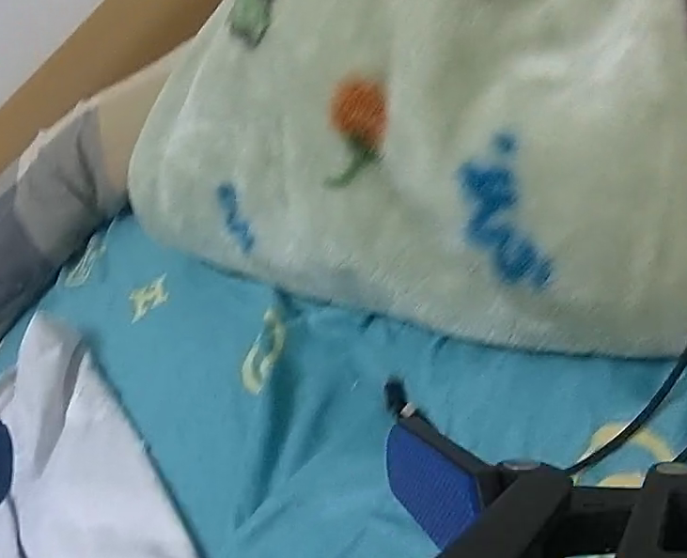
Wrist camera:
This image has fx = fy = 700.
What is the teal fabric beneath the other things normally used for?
Covering a bed
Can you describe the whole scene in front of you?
I'm looking down at a bed-like surface covered in teal fabric with yellow designs. A fuzzy pale green blanket or cushion with orange and blue patterns lies across the top, with a white cloth at the lower left and checked fabric at the upper left. Part of my black and blue gripper and a dark cable show at the lower right.
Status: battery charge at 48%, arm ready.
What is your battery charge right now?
48%
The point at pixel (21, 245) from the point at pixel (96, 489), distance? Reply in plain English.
Roughly 48.1 centimetres in a straight line.
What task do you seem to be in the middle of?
Possibly handling bedding or cloth; it isn't clear
